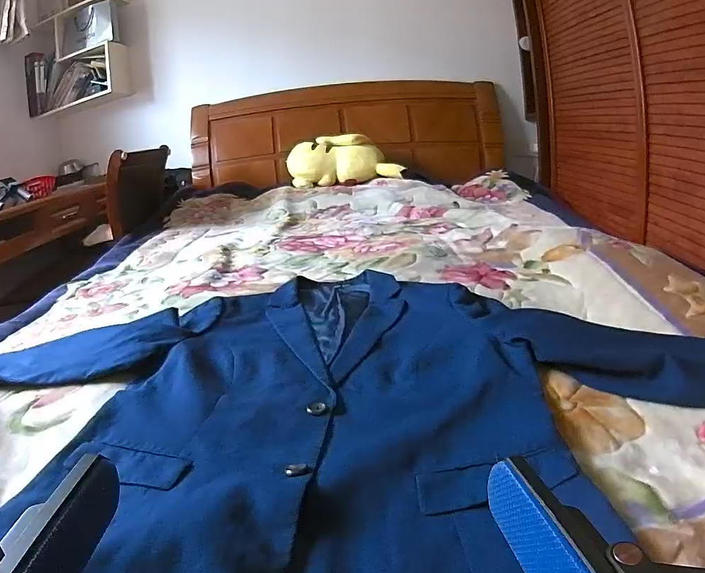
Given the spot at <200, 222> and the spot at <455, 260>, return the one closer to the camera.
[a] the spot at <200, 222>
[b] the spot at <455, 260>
b
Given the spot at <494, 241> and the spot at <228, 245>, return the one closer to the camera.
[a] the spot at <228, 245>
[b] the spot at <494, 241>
b
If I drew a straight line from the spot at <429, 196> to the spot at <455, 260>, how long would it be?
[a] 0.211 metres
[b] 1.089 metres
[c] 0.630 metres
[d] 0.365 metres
c
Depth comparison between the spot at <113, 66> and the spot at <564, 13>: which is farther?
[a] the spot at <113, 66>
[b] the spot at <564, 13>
a
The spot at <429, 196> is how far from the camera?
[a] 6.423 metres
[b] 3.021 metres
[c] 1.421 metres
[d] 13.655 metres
c
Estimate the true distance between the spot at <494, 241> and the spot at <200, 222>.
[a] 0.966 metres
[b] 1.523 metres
a
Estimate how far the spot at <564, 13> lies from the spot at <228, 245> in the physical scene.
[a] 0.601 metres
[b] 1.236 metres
b
